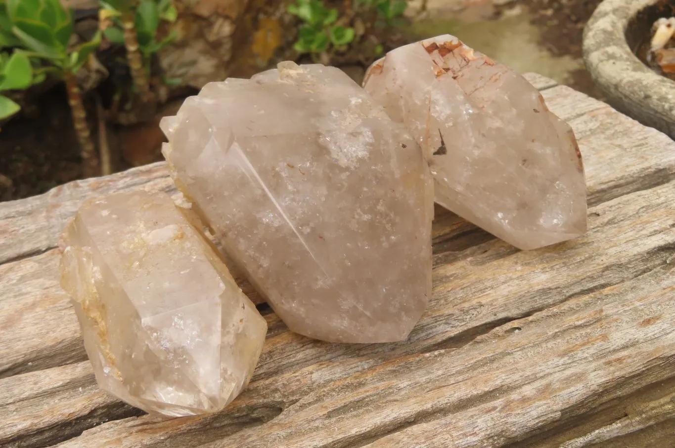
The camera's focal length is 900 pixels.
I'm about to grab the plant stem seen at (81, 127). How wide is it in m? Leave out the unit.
0.008

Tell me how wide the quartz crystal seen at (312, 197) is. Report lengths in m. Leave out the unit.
0.092

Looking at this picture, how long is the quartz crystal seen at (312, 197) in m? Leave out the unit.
0.134

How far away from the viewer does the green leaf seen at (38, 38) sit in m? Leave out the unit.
0.532

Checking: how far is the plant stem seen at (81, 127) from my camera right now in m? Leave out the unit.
0.598

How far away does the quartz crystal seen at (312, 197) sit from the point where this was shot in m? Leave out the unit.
0.381

